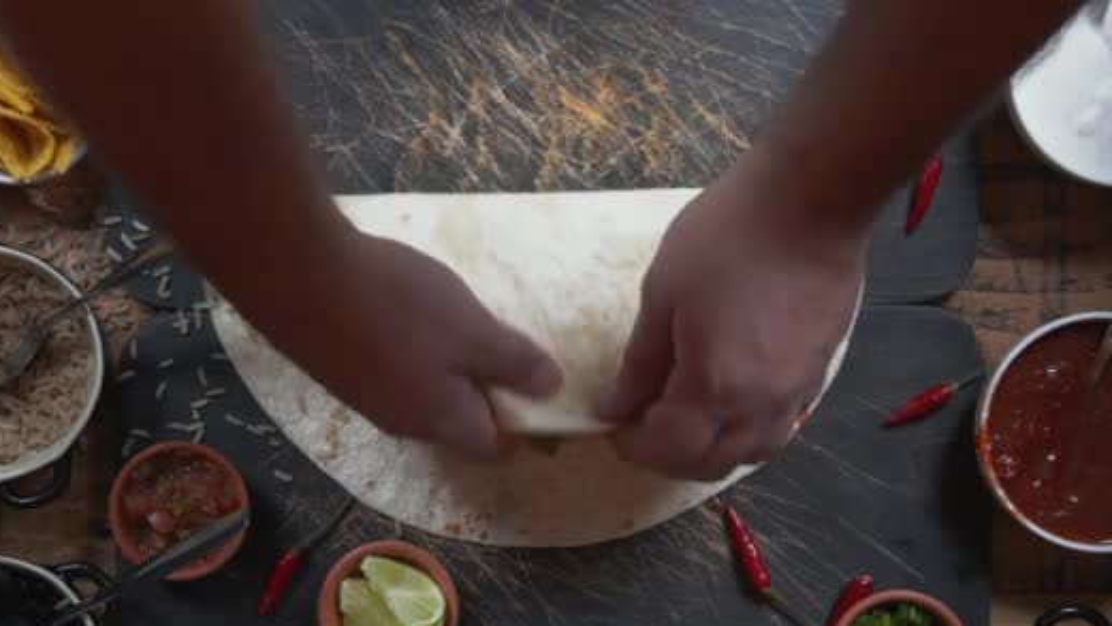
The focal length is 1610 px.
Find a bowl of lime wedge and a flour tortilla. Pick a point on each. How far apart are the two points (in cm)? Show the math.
Bowl of lime wedge: at (389, 612), depth ≈ 74.6 cm
Flour tortilla: at (541, 298), depth ≈ 74.9 cm
Difference across the image ≈ 16.2 cm
Depth difference = 74.9 - 74.6 = 0.3 cm
Distance = √(difference across the image² + depth difference²) = √(16.2² + 0.3²) = 16.2 cm
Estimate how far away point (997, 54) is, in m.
0.467
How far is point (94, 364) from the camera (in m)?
0.760
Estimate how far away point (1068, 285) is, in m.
0.790
